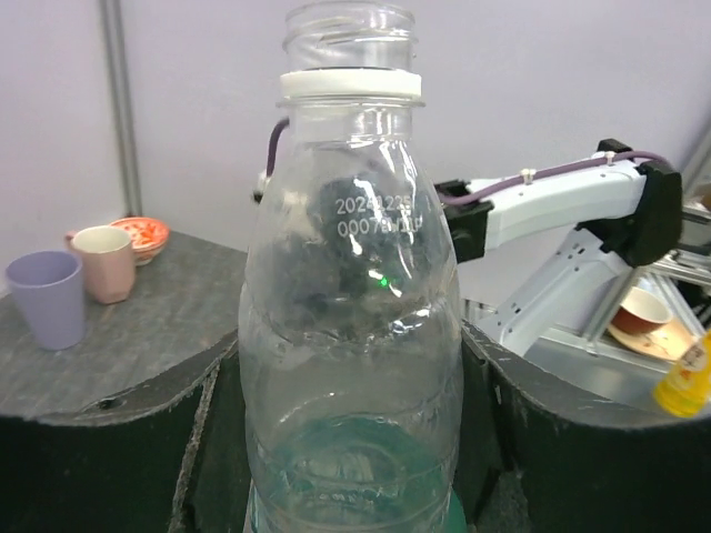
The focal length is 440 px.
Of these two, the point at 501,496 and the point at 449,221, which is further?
the point at 449,221

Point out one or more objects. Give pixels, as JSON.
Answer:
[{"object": "uncapped clear bottle", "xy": [350, 222]}]

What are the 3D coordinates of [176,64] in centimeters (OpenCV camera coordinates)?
(-34.6, -37.8, 80.2)

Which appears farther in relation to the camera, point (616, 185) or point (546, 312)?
point (546, 312)

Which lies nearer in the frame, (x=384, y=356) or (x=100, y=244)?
(x=384, y=356)

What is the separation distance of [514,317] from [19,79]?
31.88 inches

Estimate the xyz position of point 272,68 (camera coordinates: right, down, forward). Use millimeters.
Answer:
(-158, -354, 766)

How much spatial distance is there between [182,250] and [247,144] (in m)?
0.251

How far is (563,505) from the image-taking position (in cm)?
6.5

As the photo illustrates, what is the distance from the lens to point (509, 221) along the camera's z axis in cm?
42.0

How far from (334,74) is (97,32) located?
0.919 m

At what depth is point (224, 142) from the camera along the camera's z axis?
33.91 inches

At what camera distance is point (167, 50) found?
79.2 cm

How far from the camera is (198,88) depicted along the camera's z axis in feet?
2.678

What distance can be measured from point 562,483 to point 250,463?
0.073 metres

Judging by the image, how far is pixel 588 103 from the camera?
67.8 centimetres

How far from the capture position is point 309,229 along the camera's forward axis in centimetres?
8.8

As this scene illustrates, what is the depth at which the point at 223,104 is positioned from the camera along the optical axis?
0.822 m
